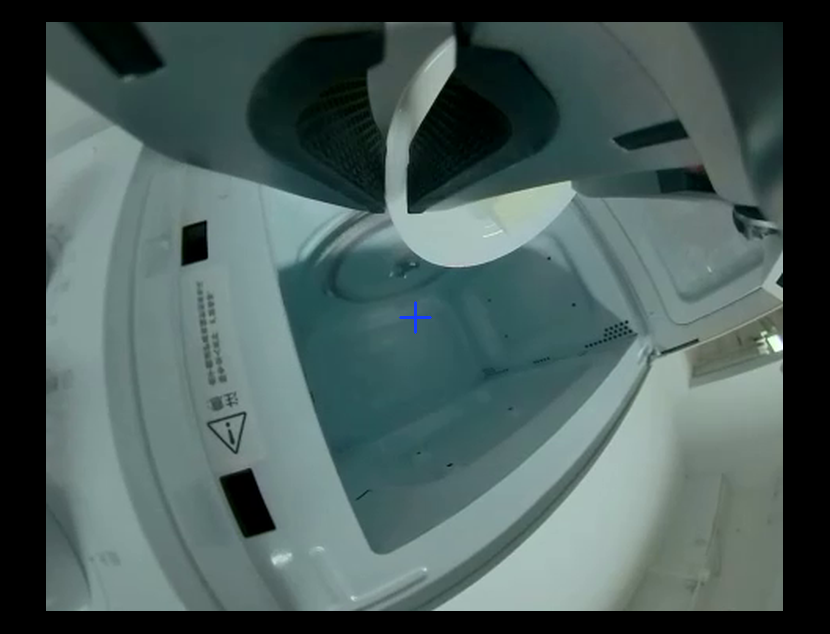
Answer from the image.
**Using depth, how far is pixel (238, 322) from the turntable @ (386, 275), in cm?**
~21.4 cm

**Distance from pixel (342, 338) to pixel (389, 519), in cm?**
~29.0 cm

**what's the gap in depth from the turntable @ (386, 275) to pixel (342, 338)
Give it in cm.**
~6.9 cm

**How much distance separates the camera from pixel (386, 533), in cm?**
~7.0 cm

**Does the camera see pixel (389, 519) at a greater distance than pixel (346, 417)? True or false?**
False

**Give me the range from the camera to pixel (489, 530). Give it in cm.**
~7.4 cm

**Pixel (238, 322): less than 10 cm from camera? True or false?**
True

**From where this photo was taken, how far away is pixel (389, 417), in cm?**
~32.2 cm

